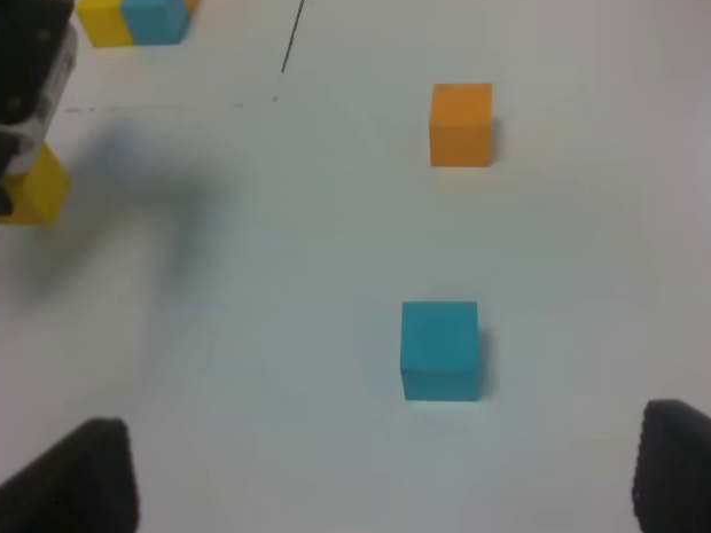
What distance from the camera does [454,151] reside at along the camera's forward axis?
18.77 inches

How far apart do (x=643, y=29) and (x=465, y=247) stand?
0.885 feet

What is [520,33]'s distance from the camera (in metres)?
0.58

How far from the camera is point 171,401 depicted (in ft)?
1.29

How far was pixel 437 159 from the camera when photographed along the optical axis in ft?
1.59

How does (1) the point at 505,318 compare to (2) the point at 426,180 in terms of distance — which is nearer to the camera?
(1) the point at 505,318

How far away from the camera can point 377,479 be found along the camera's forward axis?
357mm

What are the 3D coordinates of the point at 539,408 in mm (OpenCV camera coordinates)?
(98, 76, 374)

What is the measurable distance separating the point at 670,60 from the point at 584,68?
6.5 centimetres

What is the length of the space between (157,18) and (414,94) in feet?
0.74

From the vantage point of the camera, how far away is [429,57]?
22.37 inches

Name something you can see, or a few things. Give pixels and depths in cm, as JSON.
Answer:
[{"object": "sky-blue cube", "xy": [442, 351], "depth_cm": 35.7}, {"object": "held yellow cube", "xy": [32, 190], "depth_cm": 40.1}, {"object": "template", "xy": [137, 15], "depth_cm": 58.1}, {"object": "orange cube", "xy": [462, 126], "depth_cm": 45.8}]

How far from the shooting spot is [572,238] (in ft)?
1.45

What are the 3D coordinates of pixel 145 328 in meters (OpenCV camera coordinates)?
(-0.128, 0.038, 0.426)

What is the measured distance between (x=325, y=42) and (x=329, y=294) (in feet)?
0.86

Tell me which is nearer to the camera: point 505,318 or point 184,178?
point 505,318

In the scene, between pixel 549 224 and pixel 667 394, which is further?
pixel 549 224

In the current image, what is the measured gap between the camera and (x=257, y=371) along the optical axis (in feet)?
1.32
